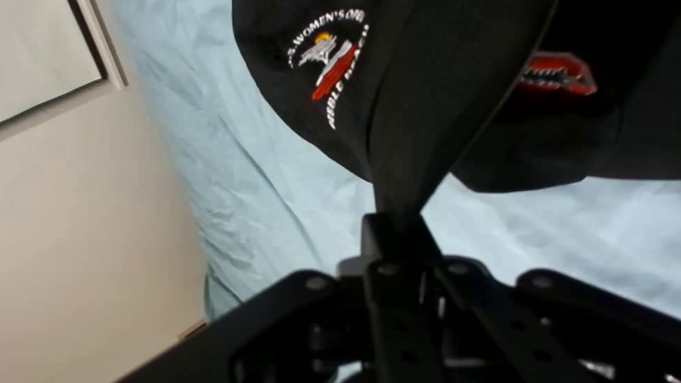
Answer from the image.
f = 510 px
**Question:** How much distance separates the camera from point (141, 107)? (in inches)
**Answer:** approx. 59.5 in

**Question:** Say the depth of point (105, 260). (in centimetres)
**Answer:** approx. 154.0 cm

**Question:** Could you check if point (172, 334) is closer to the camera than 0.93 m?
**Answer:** no

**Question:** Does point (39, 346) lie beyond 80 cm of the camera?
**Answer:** yes

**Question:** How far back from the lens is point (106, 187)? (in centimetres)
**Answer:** approx. 148.0 cm

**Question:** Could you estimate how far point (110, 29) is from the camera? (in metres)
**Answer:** approx. 1.416 m

